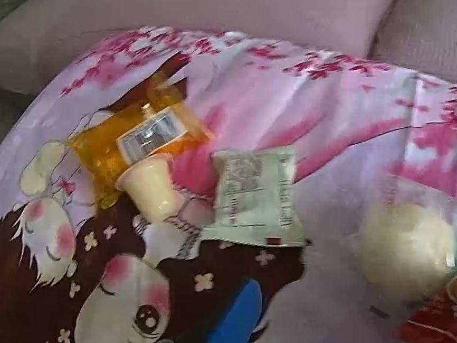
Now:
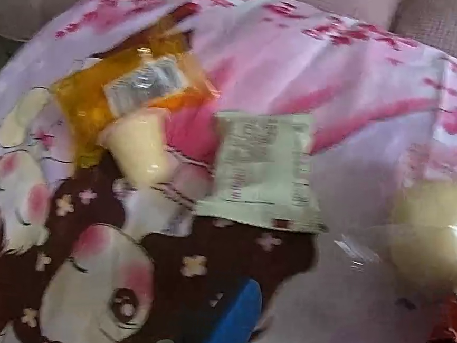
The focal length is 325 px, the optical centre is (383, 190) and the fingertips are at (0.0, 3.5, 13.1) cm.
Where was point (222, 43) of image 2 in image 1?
[213, 90]
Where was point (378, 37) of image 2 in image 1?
[351, 66]
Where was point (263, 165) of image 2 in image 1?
[253, 194]
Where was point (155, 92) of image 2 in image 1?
[158, 141]
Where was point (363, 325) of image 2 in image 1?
[349, 325]
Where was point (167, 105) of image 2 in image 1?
[169, 151]
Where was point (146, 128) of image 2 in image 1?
[155, 172]
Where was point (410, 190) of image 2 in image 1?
[384, 204]
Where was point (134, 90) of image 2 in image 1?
[140, 141]
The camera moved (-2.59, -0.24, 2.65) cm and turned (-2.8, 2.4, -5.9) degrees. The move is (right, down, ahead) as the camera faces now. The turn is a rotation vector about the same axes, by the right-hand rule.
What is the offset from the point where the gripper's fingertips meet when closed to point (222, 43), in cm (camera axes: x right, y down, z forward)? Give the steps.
In image 1: (213, 90)
Lens distortion: noticeable, but triangulation still works here
Corrected for the turn = (213, 90) rotated by (2.8, -2.4, 5.9) degrees = (205, 51)
Shift in x = 205 - 222 = -17 px
Pixels from centre = 205 - 383 = -178 px
Depth = (focal length * move right - pixels from centre * move ahead) / shift = (325 * (-2.59) - (-178) * 2.65) / (-17) = (-841.75 - (-471.7)) / (-17) = -370.05 / (-17) = 21.8 cm
Right of the camera: about -12.8 cm
Down from the camera: about -11.7 cm
Offset = (right, down, depth) - fingertips = (-12.8, -11.7, 21.8) - (0.0, 3.5, 13.1) = (-12.8, -15.2, 8.7) cm
Between the fingers? no
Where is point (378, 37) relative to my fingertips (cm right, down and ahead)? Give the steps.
In image 1: (351, 66)
Lens distortion: noticeable, but triangulation still works here
Corrected for the turn = (351, 66) rotated by (2.8, -2.4, 5.9) degrees = (351, 43)
Shift in x = 351 - 378 = -27 px
Pixels from centre = 351 - 383 = -32 px
Depth = (focal length * move right - pixels from centre * move ahead) / shift = (325 * (-2.59) - (-32) * 2.65) / (-27) = (-841.75 - (-84.8)) / (-27) = -756.95 / (-27) = 28.0 cm
Right of the camera: about -0.5 cm
Down from the camera: about -14.3 cm
Offset = (right, down, depth) - fingertips = (-0.5, -14.3, 28.0) - (0.0, 3.5, 13.1) = (-0.5, -17.8, 14.9) cm
Between the fingers? no
